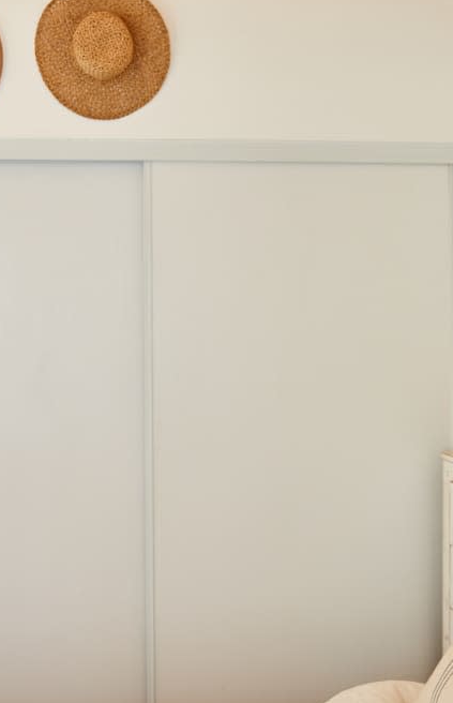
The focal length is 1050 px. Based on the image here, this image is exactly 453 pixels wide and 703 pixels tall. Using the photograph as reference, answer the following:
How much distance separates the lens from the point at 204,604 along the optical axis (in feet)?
10.9

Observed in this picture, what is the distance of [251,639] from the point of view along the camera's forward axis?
3.35m

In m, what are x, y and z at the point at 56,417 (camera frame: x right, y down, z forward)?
(-0.53, 0.20, 3.29)

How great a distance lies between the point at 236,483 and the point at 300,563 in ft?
1.04

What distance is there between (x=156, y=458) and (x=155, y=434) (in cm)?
7

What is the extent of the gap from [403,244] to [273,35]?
2.56 feet

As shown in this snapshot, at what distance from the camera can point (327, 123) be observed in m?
3.31

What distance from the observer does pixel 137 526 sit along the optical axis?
334 cm

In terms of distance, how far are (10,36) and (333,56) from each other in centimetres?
103

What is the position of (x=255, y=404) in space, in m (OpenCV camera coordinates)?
(0.09, 0.16, 3.33)

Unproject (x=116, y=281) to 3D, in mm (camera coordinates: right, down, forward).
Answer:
(-347, -221, 3296)

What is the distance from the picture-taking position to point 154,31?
10.5 feet

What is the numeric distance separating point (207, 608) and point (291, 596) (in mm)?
265

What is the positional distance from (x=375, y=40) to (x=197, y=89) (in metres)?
0.60

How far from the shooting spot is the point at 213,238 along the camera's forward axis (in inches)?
129

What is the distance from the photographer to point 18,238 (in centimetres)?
325

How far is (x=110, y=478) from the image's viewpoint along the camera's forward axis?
10.9 ft

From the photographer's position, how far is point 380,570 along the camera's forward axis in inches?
134
